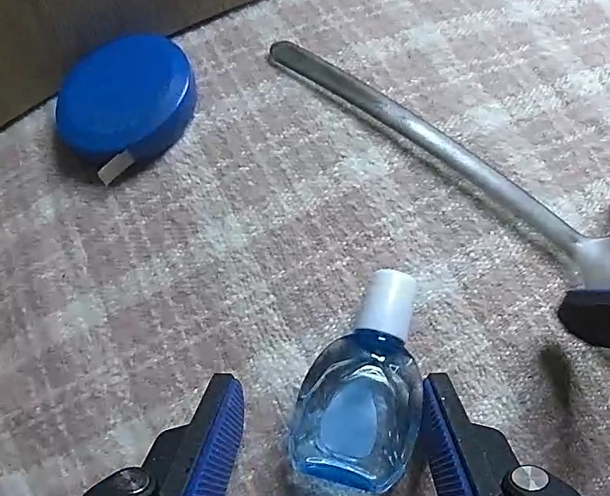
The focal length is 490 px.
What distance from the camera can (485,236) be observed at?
0.138 meters

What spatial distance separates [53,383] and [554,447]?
147 mm

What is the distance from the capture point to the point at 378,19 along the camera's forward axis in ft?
0.551

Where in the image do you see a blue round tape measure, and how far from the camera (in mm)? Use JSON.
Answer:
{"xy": [125, 95], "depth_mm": 146}

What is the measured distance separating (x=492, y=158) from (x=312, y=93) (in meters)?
0.063

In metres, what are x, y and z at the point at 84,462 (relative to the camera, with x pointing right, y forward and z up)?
(-0.064, 0.121, -0.061)

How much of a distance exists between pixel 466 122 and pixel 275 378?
0.101 m

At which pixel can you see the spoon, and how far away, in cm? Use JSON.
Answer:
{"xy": [422, 133], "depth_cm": 15.0}

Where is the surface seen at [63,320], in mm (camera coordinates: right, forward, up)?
(-74, 136, -22)

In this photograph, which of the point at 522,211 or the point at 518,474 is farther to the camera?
the point at 522,211

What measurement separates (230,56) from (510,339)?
132mm

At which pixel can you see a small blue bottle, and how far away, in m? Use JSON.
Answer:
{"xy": [352, 419], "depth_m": 0.106}

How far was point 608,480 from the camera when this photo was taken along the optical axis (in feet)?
0.364

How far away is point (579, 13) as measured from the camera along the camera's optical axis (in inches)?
6.63

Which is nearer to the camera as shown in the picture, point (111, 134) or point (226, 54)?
point (111, 134)

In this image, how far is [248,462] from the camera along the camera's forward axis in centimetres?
12.0

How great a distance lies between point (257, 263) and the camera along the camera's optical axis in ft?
0.454

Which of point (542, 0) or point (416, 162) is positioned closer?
point (416, 162)

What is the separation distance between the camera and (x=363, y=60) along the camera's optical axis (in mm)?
161

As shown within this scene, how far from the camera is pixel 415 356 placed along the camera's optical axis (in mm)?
128
